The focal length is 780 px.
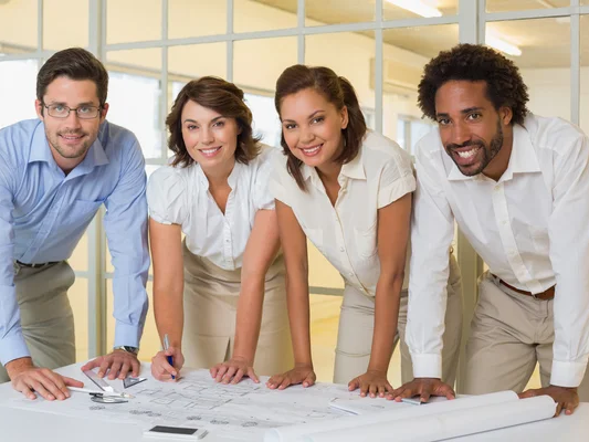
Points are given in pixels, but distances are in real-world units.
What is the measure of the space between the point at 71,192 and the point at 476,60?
1363 millimetres

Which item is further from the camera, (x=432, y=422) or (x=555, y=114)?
(x=555, y=114)

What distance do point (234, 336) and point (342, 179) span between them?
2.15 ft

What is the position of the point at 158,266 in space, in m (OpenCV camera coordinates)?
(-0.43, 0.15, 2.45)

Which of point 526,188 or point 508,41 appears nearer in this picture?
point 526,188

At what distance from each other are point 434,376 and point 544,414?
406 mm

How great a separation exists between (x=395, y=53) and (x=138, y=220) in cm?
112

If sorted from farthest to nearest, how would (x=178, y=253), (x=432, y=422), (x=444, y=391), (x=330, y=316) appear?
(x=330, y=316) > (x=178, y=253) > (x=444, y=391) > (x=432, y=422)

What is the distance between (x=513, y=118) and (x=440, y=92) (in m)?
0.23

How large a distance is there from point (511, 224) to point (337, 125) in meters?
0.56

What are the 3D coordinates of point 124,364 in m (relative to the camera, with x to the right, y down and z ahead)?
(-0.47, 0.40, 2.14)

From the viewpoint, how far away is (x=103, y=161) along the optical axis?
8.29 ft

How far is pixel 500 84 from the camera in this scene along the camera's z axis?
6.75ft

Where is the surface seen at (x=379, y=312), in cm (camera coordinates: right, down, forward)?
(24, 26, 220)

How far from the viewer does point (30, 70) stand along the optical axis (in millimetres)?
3926

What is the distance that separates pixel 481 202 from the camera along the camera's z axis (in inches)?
85.8

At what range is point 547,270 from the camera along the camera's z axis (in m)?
2.22

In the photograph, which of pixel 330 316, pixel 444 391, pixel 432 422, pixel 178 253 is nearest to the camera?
pixel 432 422

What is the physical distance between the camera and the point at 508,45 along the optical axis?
2634mm

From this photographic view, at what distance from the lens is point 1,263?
2251 millimetres

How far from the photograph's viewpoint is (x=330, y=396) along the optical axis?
192 cm

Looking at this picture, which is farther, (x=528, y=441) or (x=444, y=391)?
(x=444, y=391)

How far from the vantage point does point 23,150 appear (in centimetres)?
246
